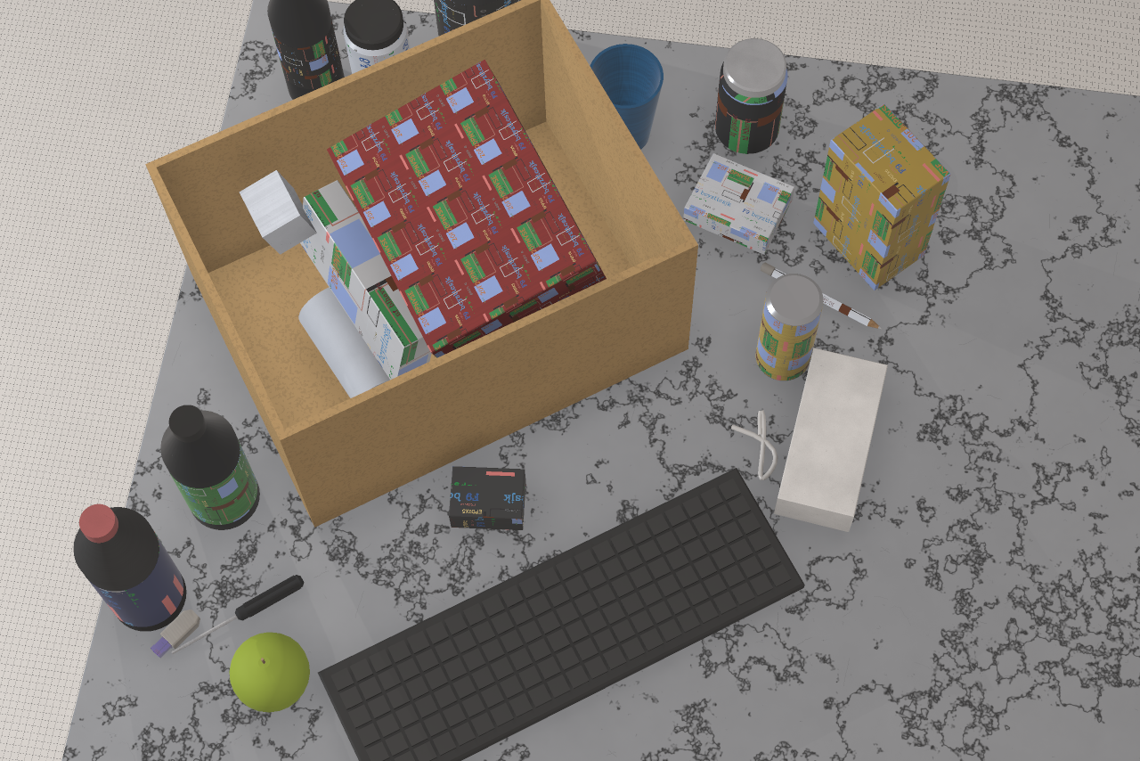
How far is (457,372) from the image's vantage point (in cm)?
171.3

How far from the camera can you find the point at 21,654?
2.442 m

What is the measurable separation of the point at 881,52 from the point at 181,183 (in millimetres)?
1282

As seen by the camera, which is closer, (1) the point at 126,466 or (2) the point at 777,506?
(2) the point at 777,506

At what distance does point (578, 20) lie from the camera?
9.192 ft

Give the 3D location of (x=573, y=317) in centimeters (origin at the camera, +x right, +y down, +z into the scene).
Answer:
(0.3, -5.5, 173.2)

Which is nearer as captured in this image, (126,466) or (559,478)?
(559,478)

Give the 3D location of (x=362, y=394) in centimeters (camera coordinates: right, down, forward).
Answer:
(-17.6, 1.2, 167.5)

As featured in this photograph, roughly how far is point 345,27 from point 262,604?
576 millimetres

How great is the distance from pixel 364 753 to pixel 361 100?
597 mm

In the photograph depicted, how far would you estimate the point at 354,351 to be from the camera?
185.6cm

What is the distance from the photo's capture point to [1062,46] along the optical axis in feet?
9.097

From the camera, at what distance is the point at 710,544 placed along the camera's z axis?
1.830 metres

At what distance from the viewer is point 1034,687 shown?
178.9 cm

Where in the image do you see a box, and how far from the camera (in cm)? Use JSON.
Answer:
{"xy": [738, 203], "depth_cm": 196.1}

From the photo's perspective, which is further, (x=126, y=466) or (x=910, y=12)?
(x=910, y=12)

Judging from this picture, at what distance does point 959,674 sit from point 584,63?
25.68 inches

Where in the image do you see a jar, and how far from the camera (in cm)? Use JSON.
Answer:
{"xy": [751, 95], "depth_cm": 191.2}

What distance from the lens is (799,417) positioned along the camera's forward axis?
1.850 m
